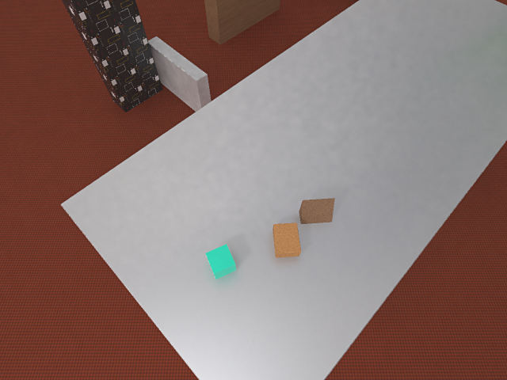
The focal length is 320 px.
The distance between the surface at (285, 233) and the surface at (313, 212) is 9.2 cm.
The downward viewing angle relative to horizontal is 61°.
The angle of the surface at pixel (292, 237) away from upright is 90°.
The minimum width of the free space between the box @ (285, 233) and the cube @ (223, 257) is 9.6 cm.
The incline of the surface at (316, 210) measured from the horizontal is 61°.
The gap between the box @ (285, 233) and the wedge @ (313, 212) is 1.9 cm.
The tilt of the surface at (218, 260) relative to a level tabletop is 0°.
